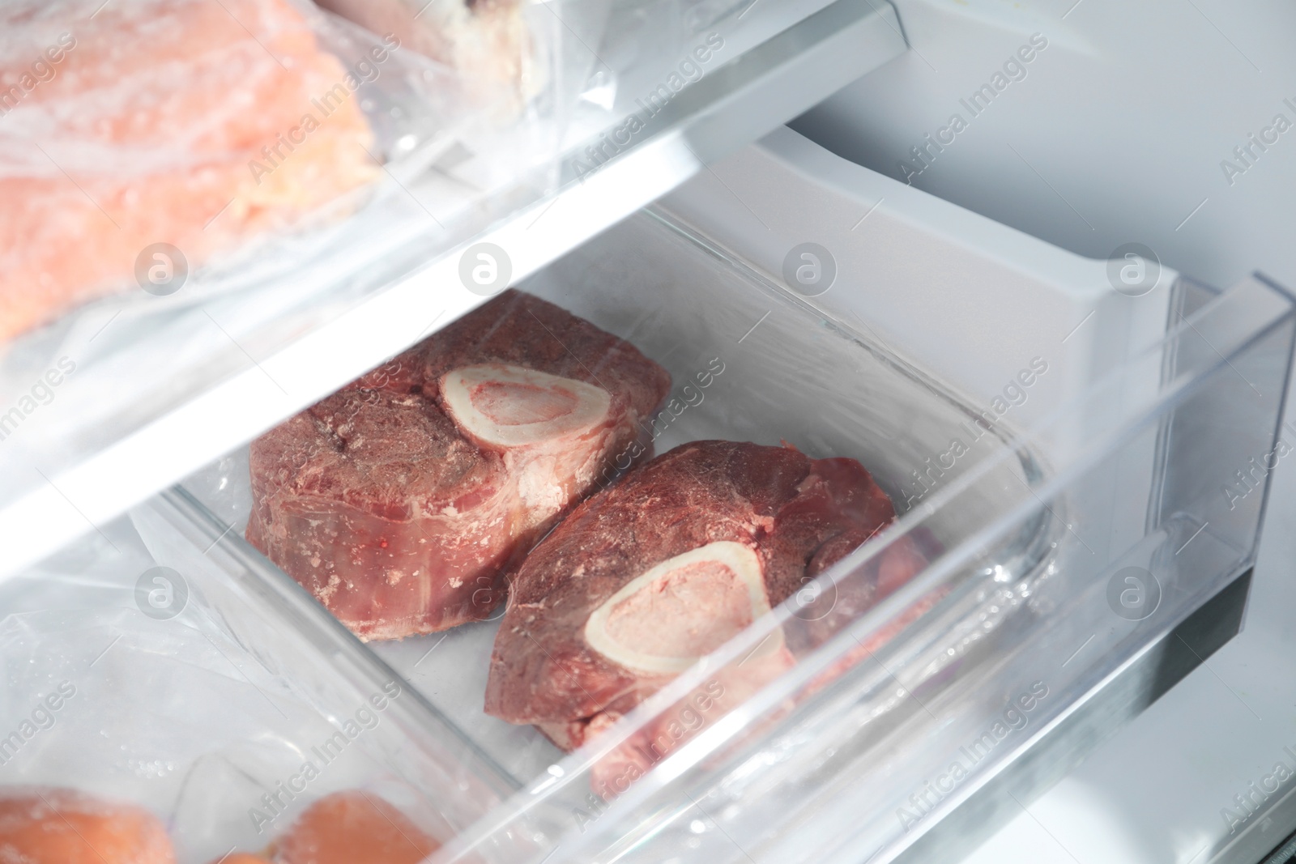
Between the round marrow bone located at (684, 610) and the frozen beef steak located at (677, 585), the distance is 10 mm.
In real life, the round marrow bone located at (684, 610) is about 48 mm long.
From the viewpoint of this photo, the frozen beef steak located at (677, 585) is 441 mm away.
